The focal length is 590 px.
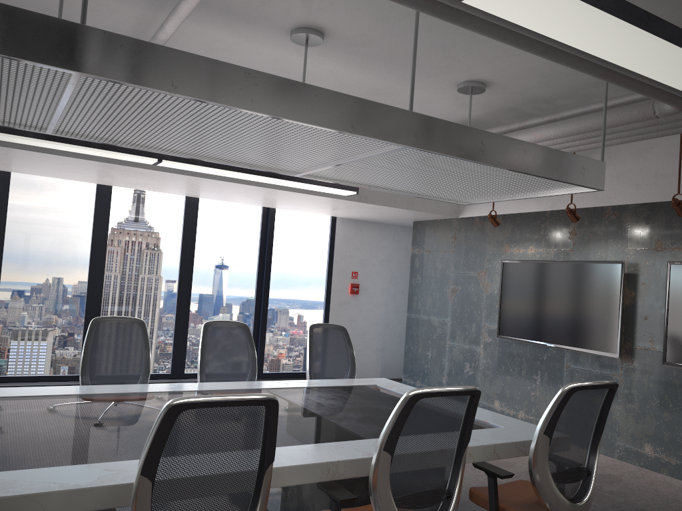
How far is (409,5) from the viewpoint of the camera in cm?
262

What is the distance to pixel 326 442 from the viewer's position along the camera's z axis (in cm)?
294

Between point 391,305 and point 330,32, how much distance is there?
6.12 m

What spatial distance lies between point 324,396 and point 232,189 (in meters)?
3.55

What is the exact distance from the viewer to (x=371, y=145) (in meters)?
3.26

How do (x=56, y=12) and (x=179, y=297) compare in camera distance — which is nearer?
(x=56, y=12)

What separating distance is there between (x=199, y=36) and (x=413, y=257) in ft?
16.9

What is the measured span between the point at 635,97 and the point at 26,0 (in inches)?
178

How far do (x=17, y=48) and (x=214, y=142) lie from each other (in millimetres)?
1345

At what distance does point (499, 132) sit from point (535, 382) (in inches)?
115

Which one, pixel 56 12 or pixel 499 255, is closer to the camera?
pixel 56 12

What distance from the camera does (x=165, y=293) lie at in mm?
8005

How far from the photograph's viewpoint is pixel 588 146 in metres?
4.87

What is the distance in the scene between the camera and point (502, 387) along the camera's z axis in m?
7.17

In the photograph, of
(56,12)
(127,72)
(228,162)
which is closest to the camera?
(127,72)

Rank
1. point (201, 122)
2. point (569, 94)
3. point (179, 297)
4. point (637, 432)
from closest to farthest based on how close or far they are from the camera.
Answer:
point (201, 122) → point (569, 94) → point (637, 432) → point (179, 297)

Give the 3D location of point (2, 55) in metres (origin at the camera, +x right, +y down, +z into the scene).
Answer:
(-1.25, -0.74, 2.18)

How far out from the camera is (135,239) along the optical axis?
7.80m

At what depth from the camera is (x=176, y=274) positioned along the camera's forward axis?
8.09 metres

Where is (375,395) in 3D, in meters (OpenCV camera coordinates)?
(0.25, 1.02, 4.28)

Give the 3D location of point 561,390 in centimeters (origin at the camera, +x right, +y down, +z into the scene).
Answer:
(106, 65, 283)

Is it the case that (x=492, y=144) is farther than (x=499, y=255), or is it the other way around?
(x=499, y=255)

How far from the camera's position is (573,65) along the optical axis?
3.17 meters
